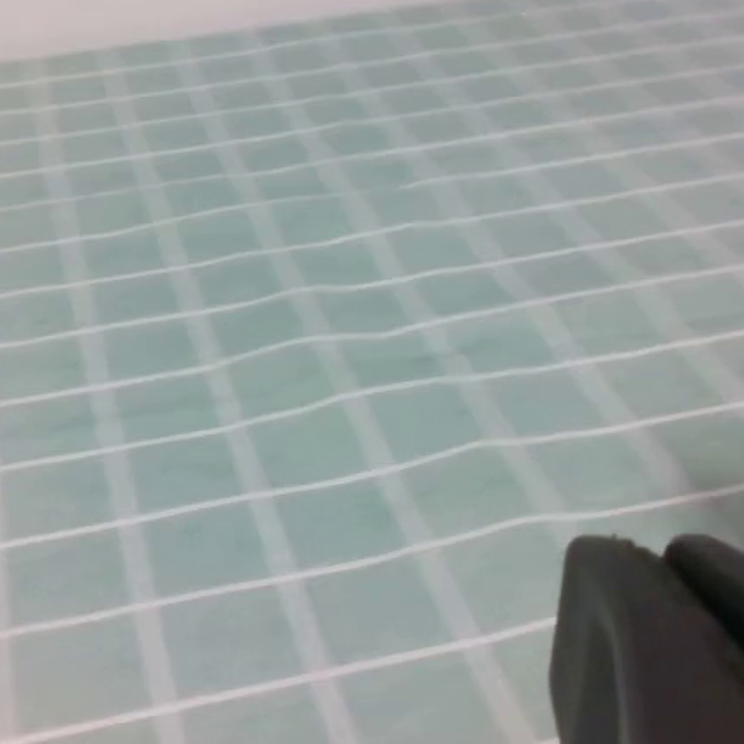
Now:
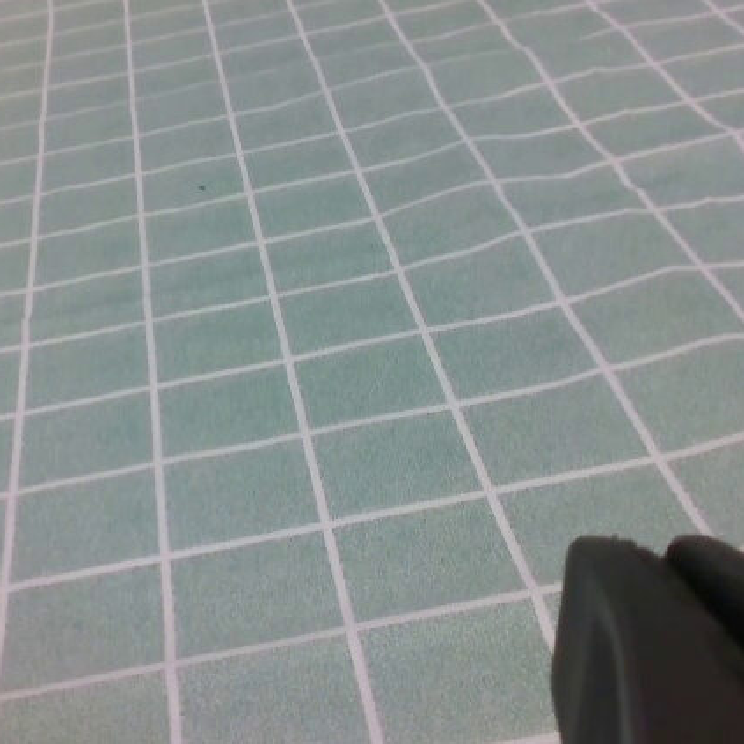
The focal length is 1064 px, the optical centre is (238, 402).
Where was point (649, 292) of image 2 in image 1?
[466, 464]
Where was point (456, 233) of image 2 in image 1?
[290, 388]
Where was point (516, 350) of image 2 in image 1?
[345, 521]
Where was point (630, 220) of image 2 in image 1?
[449, 386]
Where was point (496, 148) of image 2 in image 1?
[325, 299]
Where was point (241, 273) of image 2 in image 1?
[82, 421]
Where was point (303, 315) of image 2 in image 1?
[141, 471]
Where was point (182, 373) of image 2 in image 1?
[18, 534]
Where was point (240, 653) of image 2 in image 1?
out of view
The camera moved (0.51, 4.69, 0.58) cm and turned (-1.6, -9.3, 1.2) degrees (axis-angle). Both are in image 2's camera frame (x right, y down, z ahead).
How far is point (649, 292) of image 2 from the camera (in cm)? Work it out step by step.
In image 1: (466, 464)
Lens distortion: small
Without the rotation = (466, 464) rotated by (1.6, 9.3, -1.2) degrees = (655, 430)
Disparity in y = 430 - 292 = 138 px
Pixels from centre = 430 - 402 = 28 px
Depth = (focal length × move down - pixels from centre × move ahead) / disparity = (1064 × 4.69 - 28 × 0.58) / 138 = (4990.16 - 16.24) / 138 = 4973.92 / 138 = 36.0 cm
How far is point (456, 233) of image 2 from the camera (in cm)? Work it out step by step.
In image 1: (290, 388)
Lens distortion: small
Without the rotation = (290, 388) rotated by (1.6, 9.3, -1.2) degrees = (466, 355)
Disparity in y = 355 - 233 = 122 px
Pixels from centre = 355 - 402 = -47 px
Depth = (focal length × move down - pixels from centre × move ahead) / disparity = (1064 × 4.69 - (-47) × 0.58) / 122 = (4990.16 - (-27.26)) / 122 = 5017.42 / 122 = 41.1 cm
